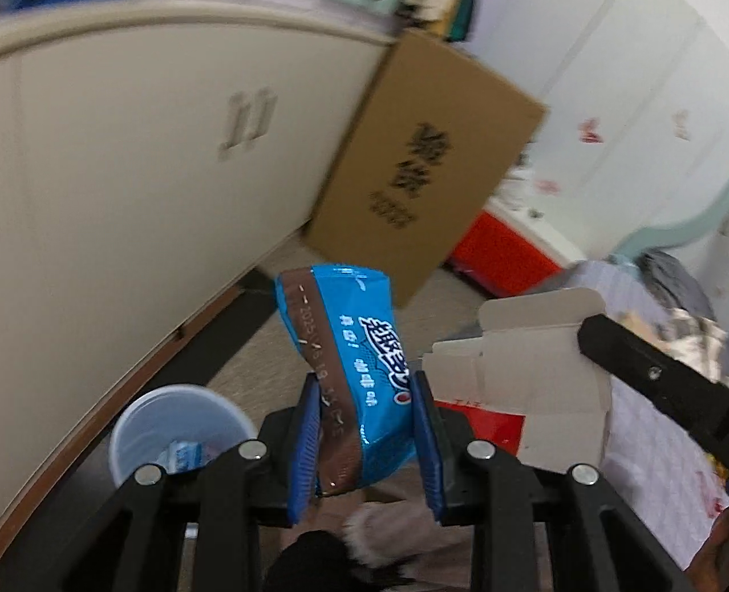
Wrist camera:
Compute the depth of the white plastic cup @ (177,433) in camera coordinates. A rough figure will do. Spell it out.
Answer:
Five hundred ninety-two millimetres.
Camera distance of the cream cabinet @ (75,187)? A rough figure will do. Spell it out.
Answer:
Two hundred eighty-eight millimetres.
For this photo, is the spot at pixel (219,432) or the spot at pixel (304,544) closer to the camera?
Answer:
The spot at pixel (304,544).
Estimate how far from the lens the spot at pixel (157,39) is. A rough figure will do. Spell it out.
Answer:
Two hundred fifty-four millimetres.
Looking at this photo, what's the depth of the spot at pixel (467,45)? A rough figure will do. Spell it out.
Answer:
One thousand one hundred forty-eight millimetres.
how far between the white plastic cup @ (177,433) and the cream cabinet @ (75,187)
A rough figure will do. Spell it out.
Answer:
Five hundred four millimetres.
